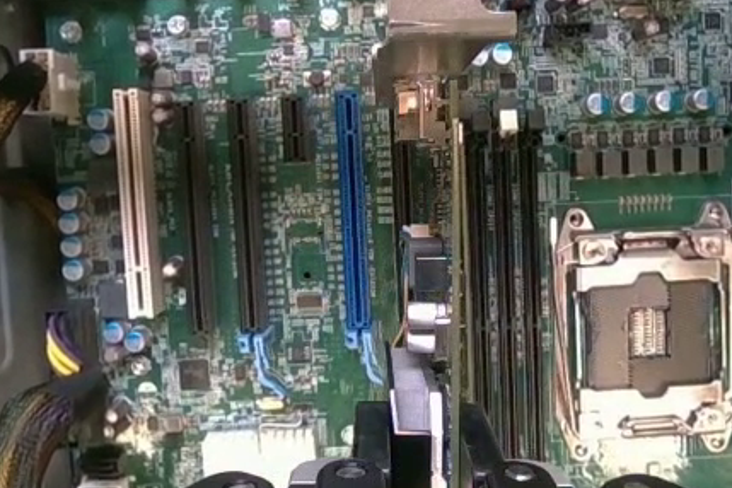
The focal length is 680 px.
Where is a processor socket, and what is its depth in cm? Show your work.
Position in the image: (647, 299)
Opposite edges: (646, 231), (651, 435)
Size in pixels = √((651 − 646)² + (435 − 231)²) = 204 px
True size ≈ 8.2 cm
Distance = focal length × true size / size in pixels = 680 × 8.2 / 204 = 27.3 cm
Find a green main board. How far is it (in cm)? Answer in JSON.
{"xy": [229, 57], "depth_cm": 25.9}
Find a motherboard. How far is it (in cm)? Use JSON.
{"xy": [647, 111], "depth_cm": 26.2}
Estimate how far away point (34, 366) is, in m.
0.25
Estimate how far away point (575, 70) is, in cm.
26.0
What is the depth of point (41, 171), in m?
0.25
